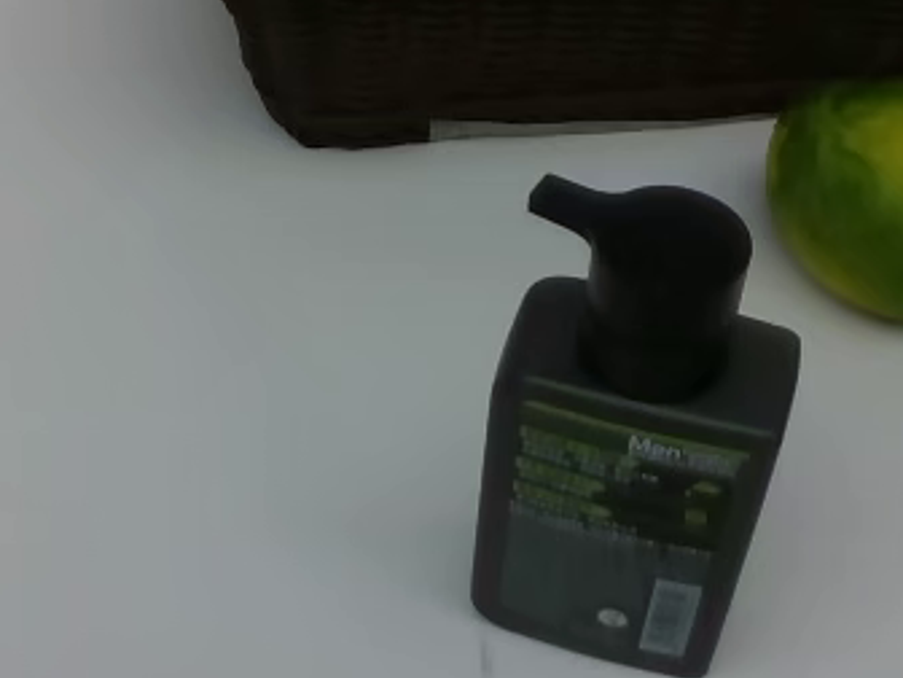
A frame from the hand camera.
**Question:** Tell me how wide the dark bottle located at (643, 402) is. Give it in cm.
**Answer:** 6.1 centimetres

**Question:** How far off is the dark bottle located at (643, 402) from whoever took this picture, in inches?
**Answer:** 13.6 inches

